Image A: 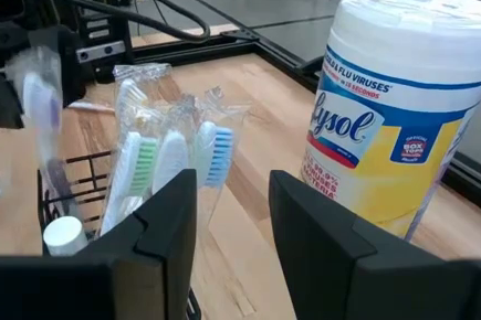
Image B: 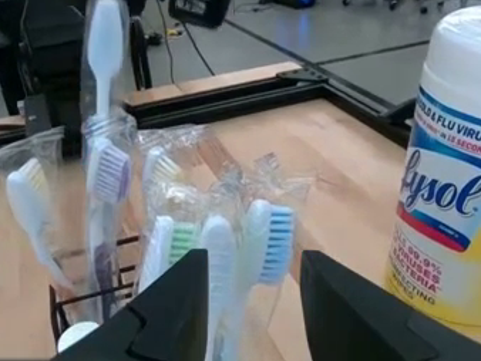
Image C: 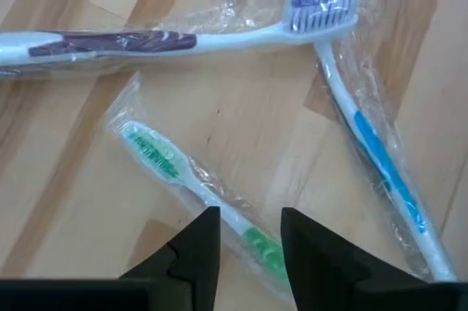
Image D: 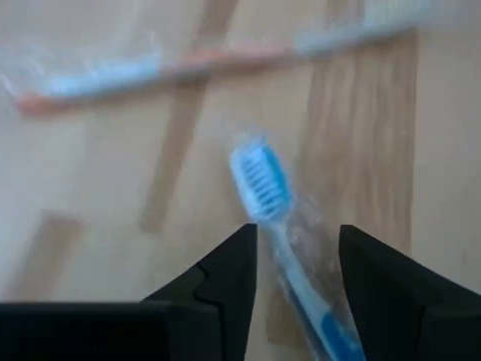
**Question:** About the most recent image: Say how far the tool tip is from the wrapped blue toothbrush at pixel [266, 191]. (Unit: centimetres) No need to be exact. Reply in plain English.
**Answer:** That's about 2 centimetres.

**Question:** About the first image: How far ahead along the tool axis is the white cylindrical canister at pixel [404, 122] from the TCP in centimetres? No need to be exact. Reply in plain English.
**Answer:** Around 12 centimetres to go.

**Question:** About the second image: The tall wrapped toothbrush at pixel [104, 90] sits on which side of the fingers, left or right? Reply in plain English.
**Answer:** Left, as far as I can tell.

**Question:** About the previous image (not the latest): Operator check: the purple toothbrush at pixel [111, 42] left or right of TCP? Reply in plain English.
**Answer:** The purple toothbrush at pixel [111, 42]? left.

